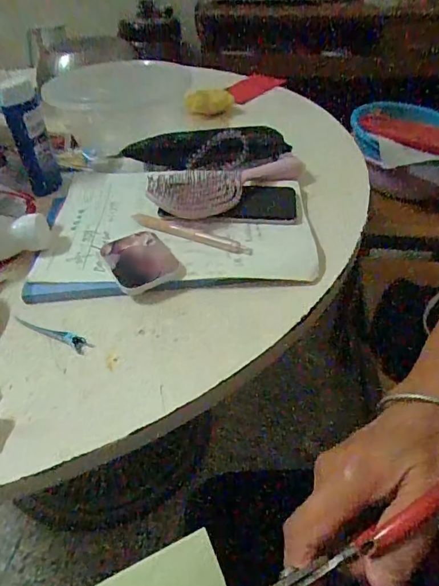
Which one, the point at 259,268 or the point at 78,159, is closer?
the point at 259,268

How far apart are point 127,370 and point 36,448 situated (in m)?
0.090

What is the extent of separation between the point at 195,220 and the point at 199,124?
1.289ft

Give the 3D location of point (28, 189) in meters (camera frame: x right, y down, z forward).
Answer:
(-0.241, -0.131, 0.561)

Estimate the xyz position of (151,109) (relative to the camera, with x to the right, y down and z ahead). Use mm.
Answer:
(-138, -369, 895)

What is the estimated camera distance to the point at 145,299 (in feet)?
1.399

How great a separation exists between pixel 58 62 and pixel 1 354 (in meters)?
0.712

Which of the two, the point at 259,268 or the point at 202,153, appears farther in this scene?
the point at 202,153

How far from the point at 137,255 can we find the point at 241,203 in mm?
139

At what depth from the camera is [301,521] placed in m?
0.252

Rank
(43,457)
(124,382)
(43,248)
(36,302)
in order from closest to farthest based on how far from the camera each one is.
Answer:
(43,457) < (124,382) < (36,302) < (43,248)

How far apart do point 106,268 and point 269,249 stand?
168 millimetres

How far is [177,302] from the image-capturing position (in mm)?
427

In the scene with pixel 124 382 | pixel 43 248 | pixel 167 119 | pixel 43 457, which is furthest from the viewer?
pixel 167 119

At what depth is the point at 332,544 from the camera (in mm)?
240

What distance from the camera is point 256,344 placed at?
39.1 cm

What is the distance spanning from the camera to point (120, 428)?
1.094 ft

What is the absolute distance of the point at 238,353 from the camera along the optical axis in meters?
0.384

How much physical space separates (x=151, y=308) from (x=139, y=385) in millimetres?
84

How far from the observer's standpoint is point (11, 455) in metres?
0.317

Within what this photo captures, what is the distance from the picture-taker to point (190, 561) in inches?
8.87

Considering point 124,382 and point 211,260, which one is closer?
point 124,382

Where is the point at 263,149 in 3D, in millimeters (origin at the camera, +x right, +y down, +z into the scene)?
(58, -188, 584)
